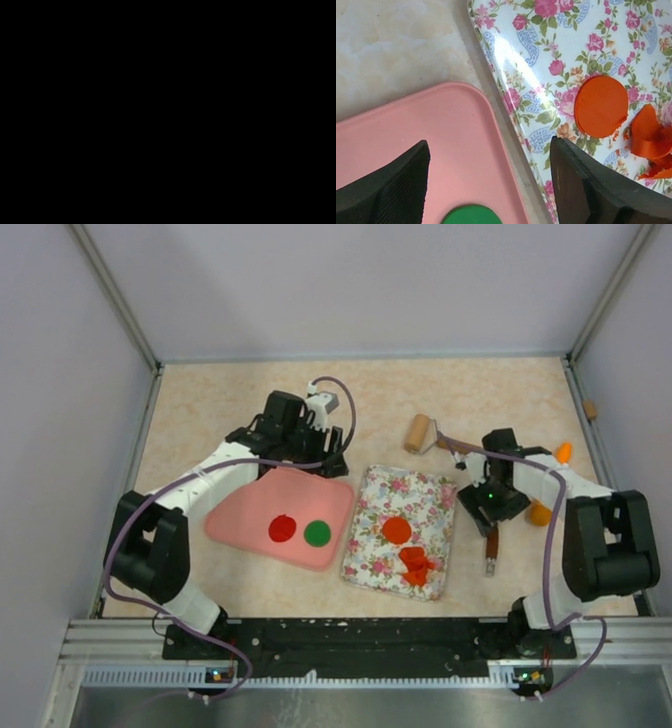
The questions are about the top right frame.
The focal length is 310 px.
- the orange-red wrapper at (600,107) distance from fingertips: 19 cm
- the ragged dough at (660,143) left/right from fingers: 17 cm to the right
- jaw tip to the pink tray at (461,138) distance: 12 cm
